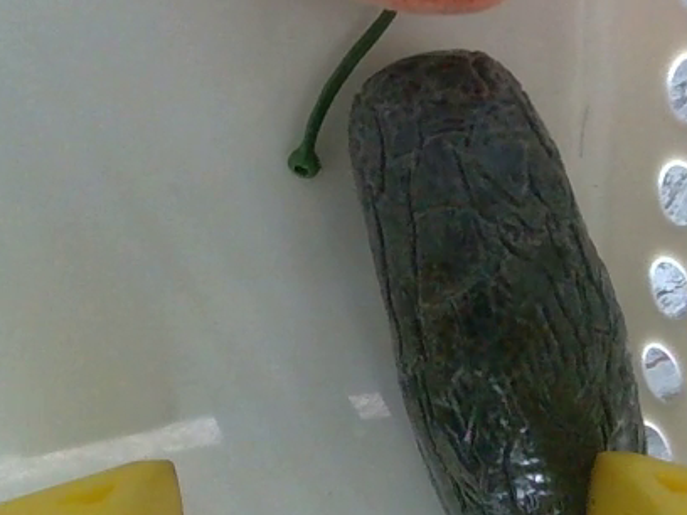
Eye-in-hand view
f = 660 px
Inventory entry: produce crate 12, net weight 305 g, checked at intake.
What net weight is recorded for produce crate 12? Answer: 305 g
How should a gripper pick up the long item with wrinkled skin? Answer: Close gently around its middle so the soft, wrinkled skin isn't crushed.
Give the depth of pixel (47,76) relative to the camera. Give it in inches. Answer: Around 3 inches
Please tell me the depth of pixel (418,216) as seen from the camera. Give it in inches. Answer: Around 3 inches
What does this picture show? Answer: A dark green, wrinkled, elongated vegetable lies on a pale surface near a thin green stem, with yellow gripper tips at the bottom edge and a row of holes along the right.
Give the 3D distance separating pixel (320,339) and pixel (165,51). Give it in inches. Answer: Around 2 inches
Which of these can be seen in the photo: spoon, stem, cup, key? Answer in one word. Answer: Stem
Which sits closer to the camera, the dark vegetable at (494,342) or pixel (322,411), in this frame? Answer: The dark vegetable at (494,342)
